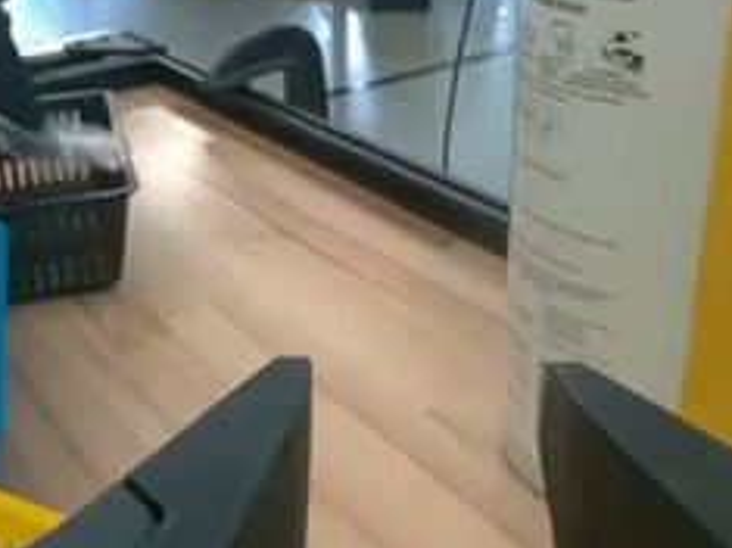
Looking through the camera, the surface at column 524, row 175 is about 302 mm away.
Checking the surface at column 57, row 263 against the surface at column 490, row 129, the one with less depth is the surface at column 57, row 263.
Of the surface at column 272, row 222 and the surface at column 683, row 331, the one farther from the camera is the surface at column 272, row 222.
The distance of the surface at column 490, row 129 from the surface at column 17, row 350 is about 2716 mm.
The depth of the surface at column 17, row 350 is 433 mm.
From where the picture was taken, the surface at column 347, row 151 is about 586 mm away.
